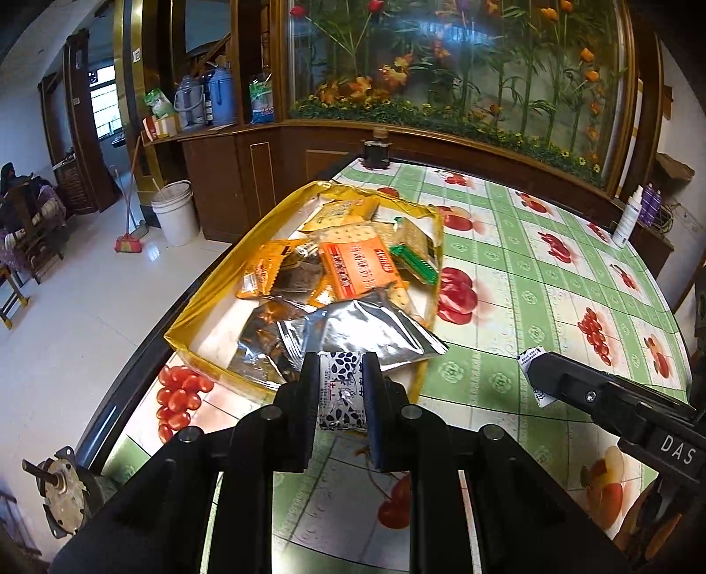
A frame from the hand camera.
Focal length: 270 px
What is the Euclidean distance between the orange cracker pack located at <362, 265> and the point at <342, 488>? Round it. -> 17cm
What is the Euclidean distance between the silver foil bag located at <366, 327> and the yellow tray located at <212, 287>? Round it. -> 14cm
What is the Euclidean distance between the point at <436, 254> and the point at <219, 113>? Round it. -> 154cm
